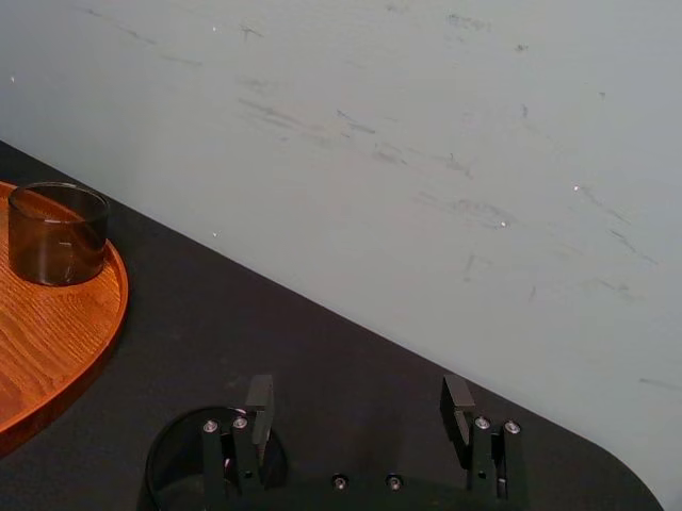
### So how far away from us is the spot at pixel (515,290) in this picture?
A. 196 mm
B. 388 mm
B

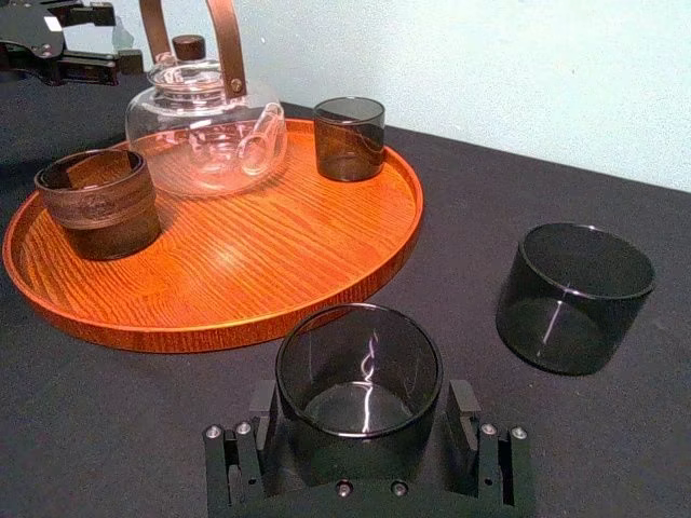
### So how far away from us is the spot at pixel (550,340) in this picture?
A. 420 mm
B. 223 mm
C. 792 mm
B

